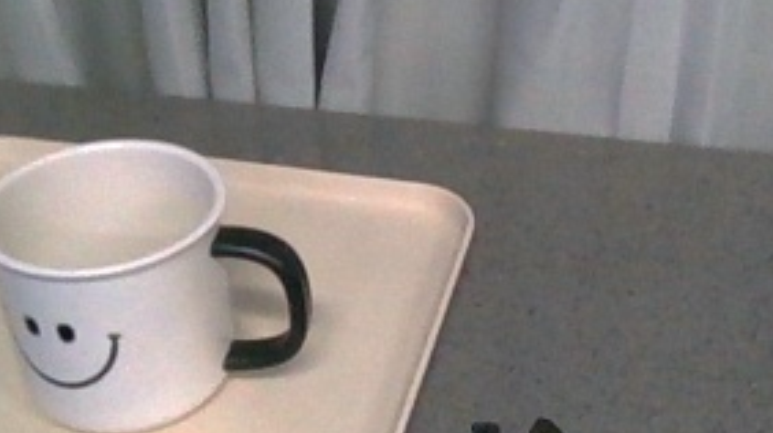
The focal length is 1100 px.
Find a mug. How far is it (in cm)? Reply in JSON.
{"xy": [102, 237], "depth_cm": 46.5}
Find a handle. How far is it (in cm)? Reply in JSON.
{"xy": [242, 245], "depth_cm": 41.2}
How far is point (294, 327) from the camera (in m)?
0.432
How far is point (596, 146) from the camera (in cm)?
64.1
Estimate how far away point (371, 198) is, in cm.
58.3
